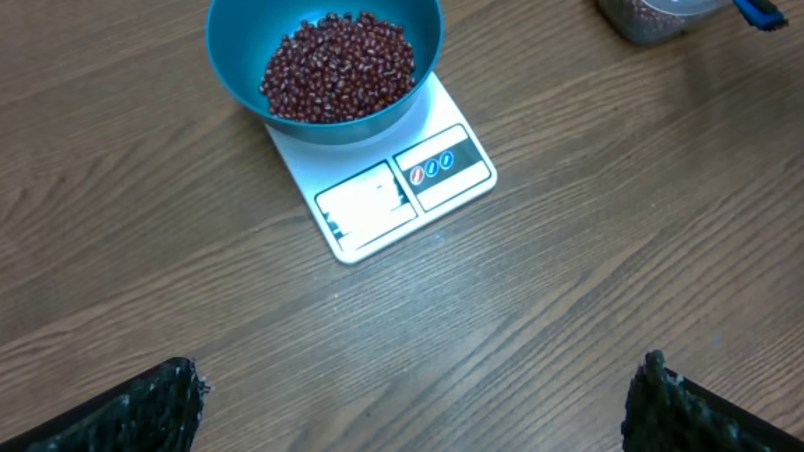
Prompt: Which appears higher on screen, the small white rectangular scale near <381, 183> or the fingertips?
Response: The small white rectangular scale near <381, 183>.

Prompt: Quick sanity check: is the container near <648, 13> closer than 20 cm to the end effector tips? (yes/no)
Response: No.

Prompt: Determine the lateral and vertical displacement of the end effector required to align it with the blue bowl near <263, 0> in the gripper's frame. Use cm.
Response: 12.6 cm left; 7.4 cm up.

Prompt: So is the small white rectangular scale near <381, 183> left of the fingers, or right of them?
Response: Left.

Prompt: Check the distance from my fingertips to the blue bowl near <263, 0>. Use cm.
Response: Approximately 35.8 cm.

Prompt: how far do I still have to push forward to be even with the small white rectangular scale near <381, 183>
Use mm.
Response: Approximately 280 mm.

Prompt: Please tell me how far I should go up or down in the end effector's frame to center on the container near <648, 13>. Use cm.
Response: 6.5 cm up.

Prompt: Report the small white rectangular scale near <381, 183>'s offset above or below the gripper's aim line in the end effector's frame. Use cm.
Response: 6.2 cm down.

